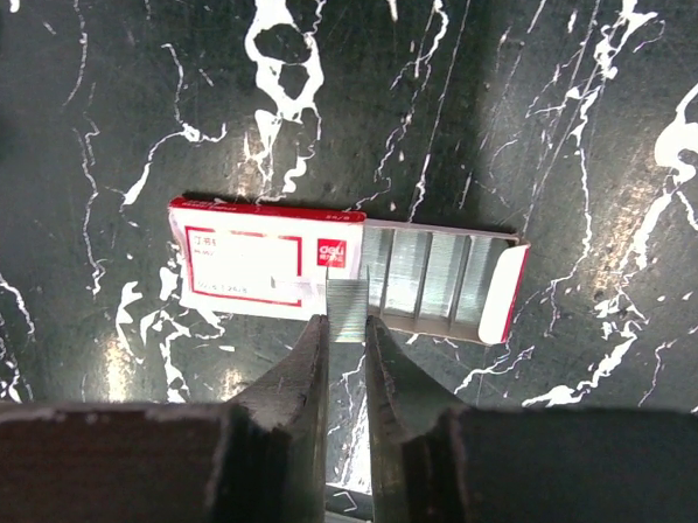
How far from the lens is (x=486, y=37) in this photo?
0.135 m

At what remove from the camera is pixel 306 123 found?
0.151 metres

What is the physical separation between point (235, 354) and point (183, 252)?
0.169 ft

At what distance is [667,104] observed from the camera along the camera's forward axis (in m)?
0.134

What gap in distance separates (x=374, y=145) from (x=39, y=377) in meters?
0.189

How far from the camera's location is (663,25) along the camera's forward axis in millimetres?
127

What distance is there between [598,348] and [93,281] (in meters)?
0.200

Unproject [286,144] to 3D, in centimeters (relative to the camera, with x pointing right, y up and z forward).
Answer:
(-2.1, 3.9, 15.5)

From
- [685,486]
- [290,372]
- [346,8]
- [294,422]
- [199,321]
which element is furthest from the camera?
[199,321]

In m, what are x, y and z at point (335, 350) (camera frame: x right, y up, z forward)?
(-0.005, -0.036, 0.184)

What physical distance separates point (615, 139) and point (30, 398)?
0.268 m

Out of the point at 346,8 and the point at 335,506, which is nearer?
the point at 346,8

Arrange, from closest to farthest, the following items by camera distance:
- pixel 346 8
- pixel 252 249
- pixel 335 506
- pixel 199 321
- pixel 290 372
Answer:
pixel 290 372 < pixel 346 8 < pixel 252 249 < pixel 199 321 < pixel 335 506

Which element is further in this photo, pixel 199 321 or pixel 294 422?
pixel 199 321

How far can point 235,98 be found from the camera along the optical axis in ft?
0.496

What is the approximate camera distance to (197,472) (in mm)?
31

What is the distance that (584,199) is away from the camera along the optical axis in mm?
148

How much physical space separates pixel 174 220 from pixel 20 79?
7.1 cm

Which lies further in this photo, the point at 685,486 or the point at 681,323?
the point at 681,323

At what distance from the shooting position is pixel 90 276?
18.6cm

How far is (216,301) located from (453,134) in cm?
10.2

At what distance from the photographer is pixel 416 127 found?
0.147 m

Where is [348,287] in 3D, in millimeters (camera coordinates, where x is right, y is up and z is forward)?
(0, -9, 151)
